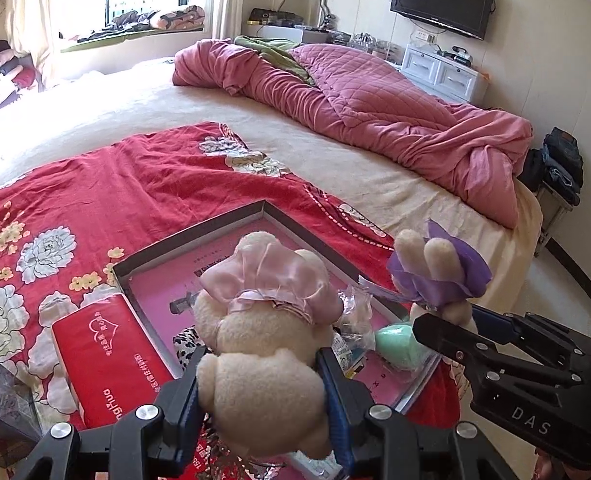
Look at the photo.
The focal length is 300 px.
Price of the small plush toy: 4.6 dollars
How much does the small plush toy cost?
4.6 dollars

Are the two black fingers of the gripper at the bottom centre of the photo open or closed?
Open, with the fingers apart

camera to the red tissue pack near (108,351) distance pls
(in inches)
6.3

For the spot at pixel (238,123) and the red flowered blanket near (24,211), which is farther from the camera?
spot at pixel (238,123)

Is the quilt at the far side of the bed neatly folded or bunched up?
The quilt is loosely bunched up across the bed.

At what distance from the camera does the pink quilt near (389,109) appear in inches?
27.8

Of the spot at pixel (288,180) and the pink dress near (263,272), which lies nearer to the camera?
pink dress near (263,272)

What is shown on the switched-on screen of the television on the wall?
Nothing is shown, because the television's screen is dark.

